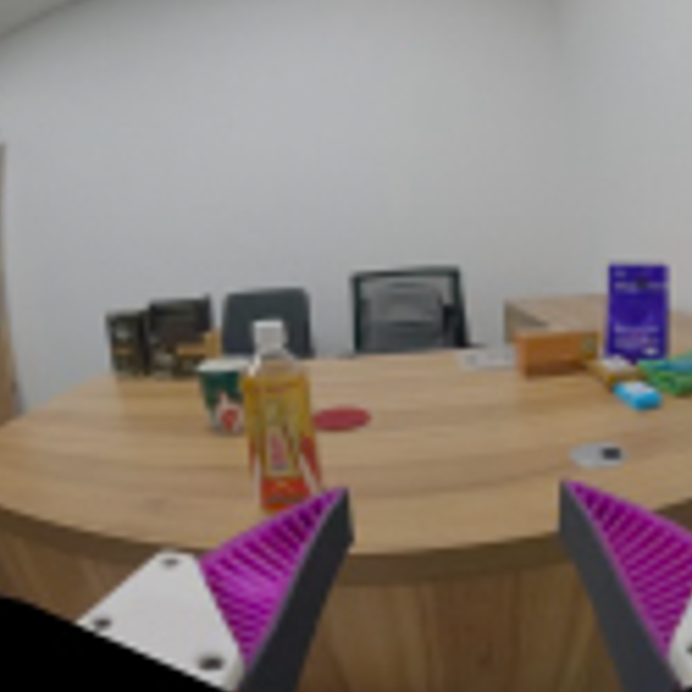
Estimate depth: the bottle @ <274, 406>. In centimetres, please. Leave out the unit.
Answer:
44.4
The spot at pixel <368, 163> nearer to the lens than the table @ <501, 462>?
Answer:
no
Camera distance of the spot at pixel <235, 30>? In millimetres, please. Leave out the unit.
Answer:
2071
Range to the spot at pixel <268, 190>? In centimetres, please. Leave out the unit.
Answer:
222.2
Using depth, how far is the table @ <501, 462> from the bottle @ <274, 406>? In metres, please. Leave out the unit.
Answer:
0.261
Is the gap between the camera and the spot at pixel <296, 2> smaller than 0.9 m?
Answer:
no
